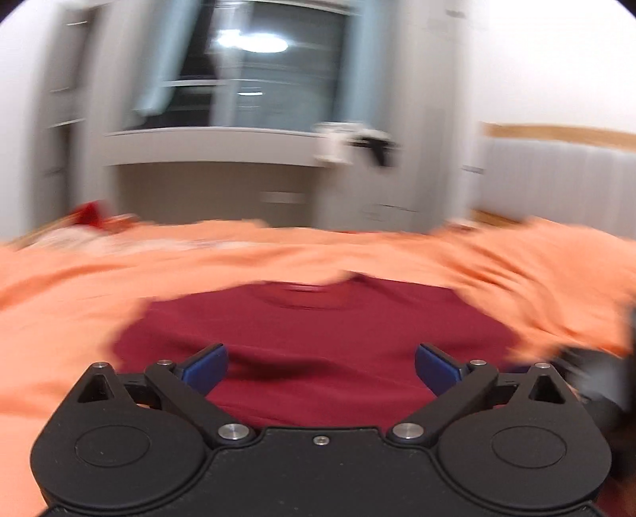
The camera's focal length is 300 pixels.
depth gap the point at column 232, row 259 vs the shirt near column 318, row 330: 201 millimeters
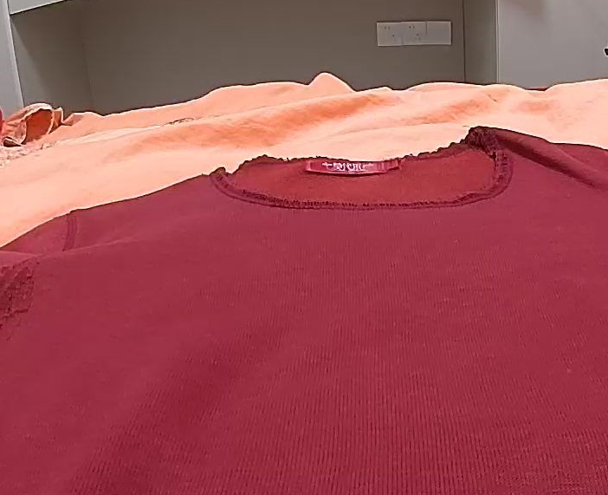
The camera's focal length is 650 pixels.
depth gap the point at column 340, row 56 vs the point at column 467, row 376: 2029 millimeters
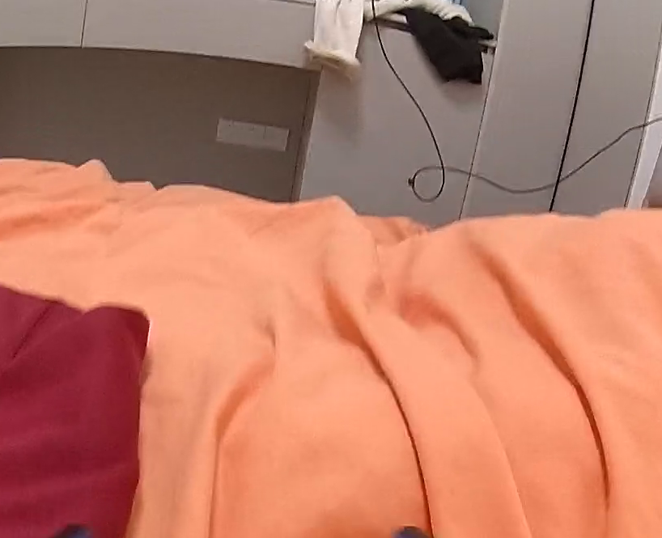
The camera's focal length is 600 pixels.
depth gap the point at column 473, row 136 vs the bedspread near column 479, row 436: 1449 millimeters
